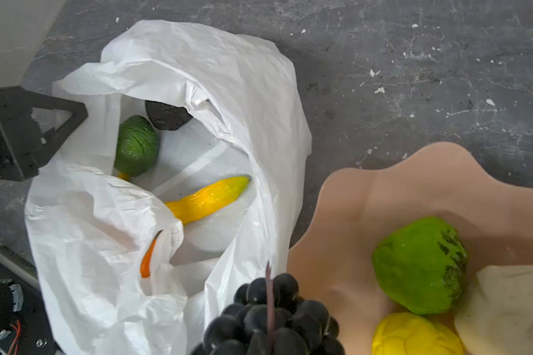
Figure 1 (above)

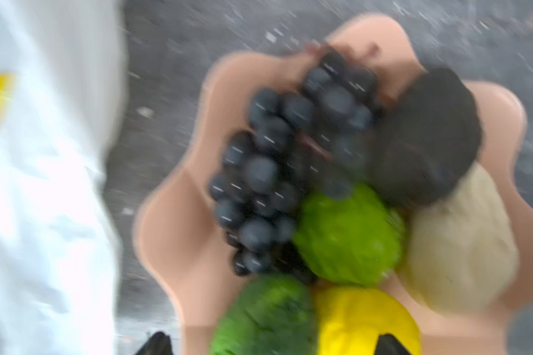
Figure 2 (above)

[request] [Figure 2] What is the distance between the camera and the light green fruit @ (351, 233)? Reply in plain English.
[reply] Approximately 16.5 cm.
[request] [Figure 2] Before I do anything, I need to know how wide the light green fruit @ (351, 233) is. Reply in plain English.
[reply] Just about 6.2 cm.
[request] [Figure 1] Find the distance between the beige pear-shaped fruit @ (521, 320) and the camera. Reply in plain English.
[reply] Maybe 19.6 cm.
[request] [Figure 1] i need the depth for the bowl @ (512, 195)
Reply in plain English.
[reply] About 24.0 cm from the camera.
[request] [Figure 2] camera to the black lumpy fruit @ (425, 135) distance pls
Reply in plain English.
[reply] 14.2 cm, roughly.
